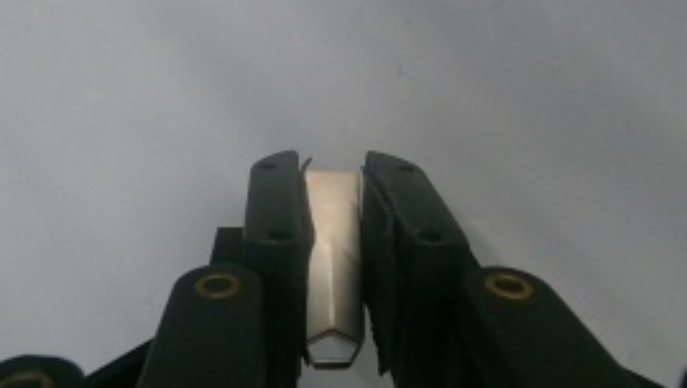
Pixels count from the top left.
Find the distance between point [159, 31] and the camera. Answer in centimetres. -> 13.7 cm
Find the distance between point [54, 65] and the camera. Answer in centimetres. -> 13.3 cm
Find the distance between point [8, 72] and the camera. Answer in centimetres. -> 13.2 cm
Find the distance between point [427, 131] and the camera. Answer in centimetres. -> 13.2 cm
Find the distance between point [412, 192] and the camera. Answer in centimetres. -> 9.0 cm
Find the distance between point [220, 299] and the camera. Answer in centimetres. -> 6.9 cm
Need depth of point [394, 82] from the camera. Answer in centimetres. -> 13.5 cm
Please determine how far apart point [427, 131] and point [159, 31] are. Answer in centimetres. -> 7.2 cm
